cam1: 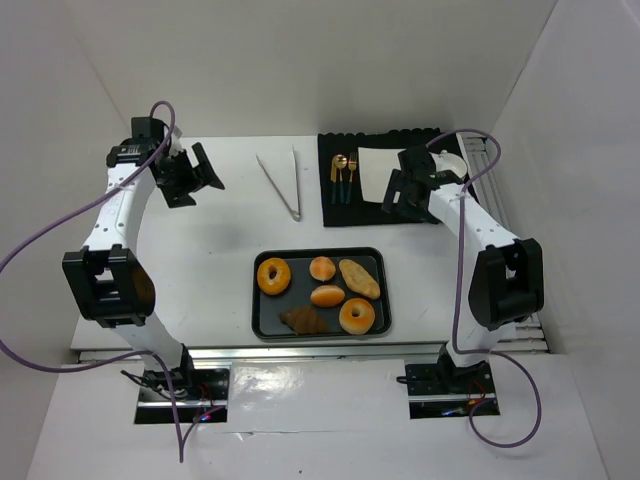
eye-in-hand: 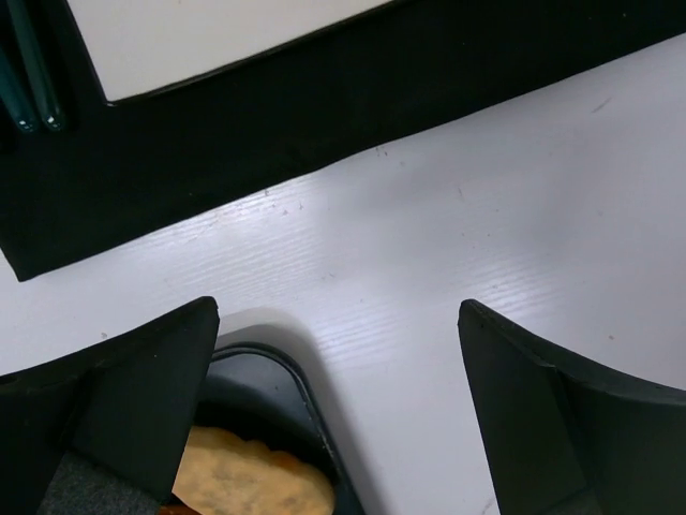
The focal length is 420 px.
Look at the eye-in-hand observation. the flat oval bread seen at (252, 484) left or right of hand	left
